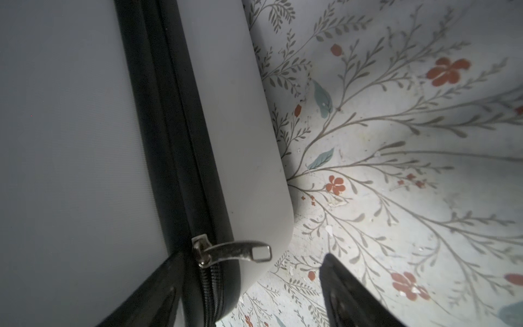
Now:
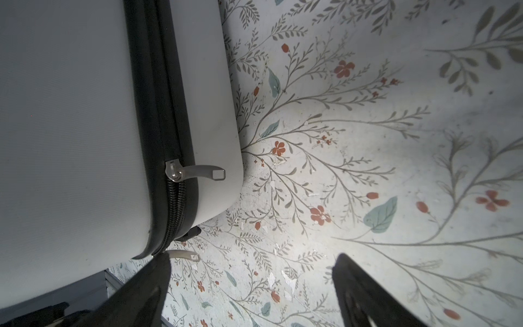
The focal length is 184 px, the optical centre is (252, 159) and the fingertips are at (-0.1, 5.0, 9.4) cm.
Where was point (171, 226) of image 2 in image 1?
[209, 317]
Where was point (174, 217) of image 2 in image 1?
[211, 307]
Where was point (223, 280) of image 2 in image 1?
[273, 324]
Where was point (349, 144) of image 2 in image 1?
[463, 191]
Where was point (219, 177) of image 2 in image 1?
[264, 256]
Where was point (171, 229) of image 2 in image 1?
[210, 319]
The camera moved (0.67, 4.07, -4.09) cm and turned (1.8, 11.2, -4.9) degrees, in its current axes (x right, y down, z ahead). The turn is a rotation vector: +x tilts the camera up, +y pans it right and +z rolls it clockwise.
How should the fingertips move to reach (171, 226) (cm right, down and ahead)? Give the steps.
In image 1: (209, 317)
Lens distortion: small
Corrected for the turn = (209, 317) rotated by (-1.8, -11.2, 4.9) degrees = (151, 334)
Disparity in y = 334 - 226 = 108 px
Pixels from centre = 334 - 159 = 175 px
Depth = (focal length * move down - pixels from centre * move ahead) / disparity = (184 * 4.07 - 175 * (-4.09)) / 108 = (748.88 - (-715.75)) / 108 = 1464.63 / 108 = 13.6 cm
Right of the camera ≈ -5.9 cm
Down from the camera ≈ 4.6 cm
Offset = (right, down, depth) - fingertips = (-5.9, 4.6, 13.6) - (-0.1, 5.0, 9.4) = (-5.8, -0.4, 4.2) cm
Between the fingers? no
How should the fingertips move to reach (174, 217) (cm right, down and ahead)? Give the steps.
In image 1: (211, 307)
Lens distortion: small
Corrected for the turn = (211, 307) rotated by (-1.8, -11.2, 4.9) degrees = (155, 322)
Disparity in y = 322 - 217 = 105 px
Pixels from centre = 322 - 159 = 163 px
Depth = (focal length * move down - pixels from centre * move ahead) / disparity = (184 * 4.07 - 163 * (-4.09)) / 105 = (748.88 - (-666.67)) / 105 = 1415.55 / 105 = 13.5 cm
Right of the camera ≈ -5.7 cm
Down from the camera ≈ 4.0 cm
Offset = (right, down, depth) - fingertips = (-5.7, 4.0, 13.5) - (-0.1, 5.0, 9.4) = (-5.6, -1.0, 4.1) cm
Between the fingers? no
